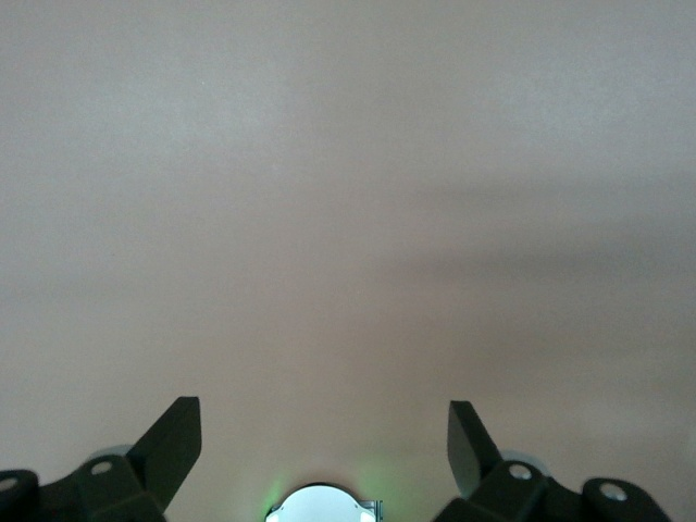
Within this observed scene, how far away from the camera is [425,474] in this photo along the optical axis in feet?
2.256

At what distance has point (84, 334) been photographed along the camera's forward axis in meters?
0.624

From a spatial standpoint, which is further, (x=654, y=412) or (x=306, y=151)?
(x=654, y=412)

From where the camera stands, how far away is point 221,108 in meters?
0.548

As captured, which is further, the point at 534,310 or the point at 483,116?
the point at 534,310

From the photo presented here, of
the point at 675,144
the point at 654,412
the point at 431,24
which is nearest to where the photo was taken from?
the point at 431,24

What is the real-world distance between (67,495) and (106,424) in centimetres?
67.6

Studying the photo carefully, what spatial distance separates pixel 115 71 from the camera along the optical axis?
536mm

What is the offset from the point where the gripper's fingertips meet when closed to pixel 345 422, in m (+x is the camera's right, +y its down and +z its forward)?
(0.001, 0.185, 0.499)

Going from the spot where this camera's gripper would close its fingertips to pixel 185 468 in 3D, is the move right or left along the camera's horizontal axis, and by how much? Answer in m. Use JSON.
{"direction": "left", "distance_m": 0.045}

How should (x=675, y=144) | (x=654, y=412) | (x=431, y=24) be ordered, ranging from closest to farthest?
(x=431, y=24) < (x=675, y=144) < (x=654, y=412)

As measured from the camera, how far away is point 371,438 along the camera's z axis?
0.671m

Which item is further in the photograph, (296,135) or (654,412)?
(654,412)

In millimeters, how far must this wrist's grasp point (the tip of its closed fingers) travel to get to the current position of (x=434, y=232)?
458

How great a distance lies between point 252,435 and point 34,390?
1.127ft

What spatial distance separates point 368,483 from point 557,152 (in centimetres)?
58.3

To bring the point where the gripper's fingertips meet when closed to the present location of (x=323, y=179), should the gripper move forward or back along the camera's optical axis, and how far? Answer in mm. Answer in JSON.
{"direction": "forward", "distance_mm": 408}

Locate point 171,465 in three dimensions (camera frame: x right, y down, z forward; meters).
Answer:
(-0.055, 0.061, 0.128)

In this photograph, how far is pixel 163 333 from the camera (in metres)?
0.625

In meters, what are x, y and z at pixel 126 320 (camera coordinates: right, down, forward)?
(-0.332, 0.081, 0.619)

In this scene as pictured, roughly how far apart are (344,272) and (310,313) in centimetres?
8.0

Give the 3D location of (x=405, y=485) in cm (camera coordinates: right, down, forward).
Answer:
(8.9, 36.4, 69.3)

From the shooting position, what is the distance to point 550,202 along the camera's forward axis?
22.87 inches

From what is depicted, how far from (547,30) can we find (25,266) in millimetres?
778

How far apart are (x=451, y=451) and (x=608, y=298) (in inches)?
22.76

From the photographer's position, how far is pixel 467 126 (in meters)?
0.556

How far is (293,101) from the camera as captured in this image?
1.796ft
